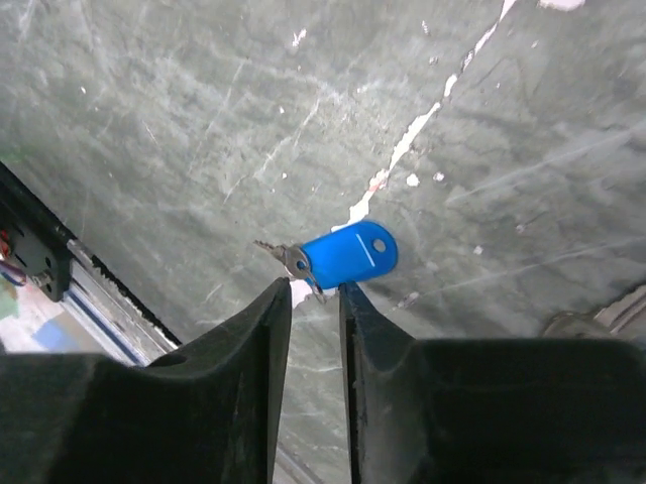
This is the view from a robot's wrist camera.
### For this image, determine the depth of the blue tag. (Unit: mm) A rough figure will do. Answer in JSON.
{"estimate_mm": 149}

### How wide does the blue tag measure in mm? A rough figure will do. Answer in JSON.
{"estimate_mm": 22}

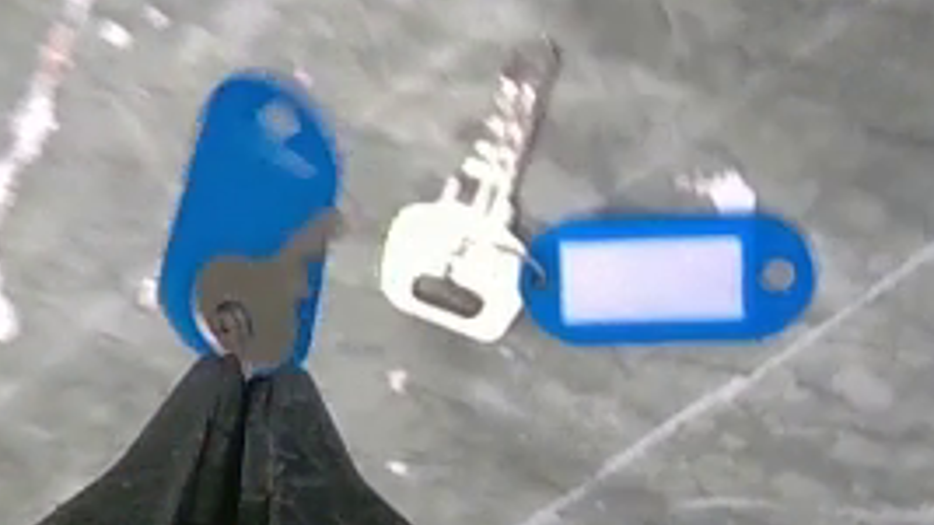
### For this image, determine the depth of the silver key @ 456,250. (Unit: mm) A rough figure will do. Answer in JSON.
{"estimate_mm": 244}

